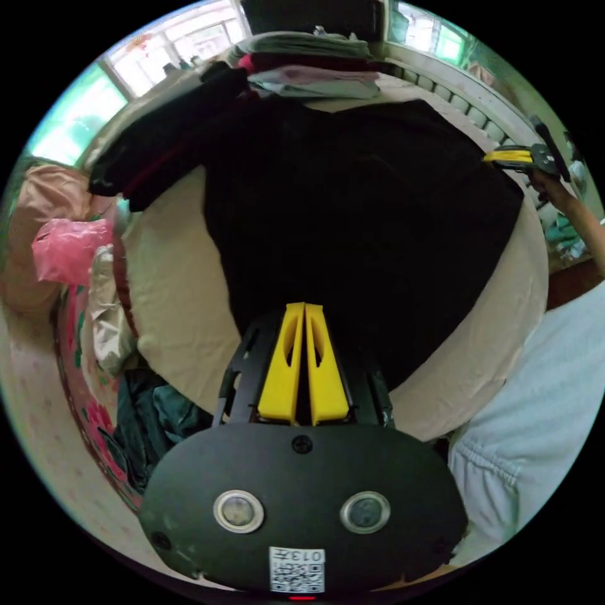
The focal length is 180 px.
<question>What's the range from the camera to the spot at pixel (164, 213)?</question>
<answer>0.228 m</answer>
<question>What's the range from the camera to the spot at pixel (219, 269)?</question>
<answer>0.203 m</answer>
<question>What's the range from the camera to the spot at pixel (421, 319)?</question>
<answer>0.175 m</answer>
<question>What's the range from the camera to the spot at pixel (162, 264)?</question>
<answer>0.215 m</answer>
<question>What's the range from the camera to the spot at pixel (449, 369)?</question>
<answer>0.169 m</answer>
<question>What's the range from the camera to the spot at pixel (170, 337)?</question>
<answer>0.201 m</answer>
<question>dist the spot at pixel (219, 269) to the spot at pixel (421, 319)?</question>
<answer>0.247 m</answer>
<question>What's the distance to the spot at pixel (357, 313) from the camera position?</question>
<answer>0.189 m</answer>
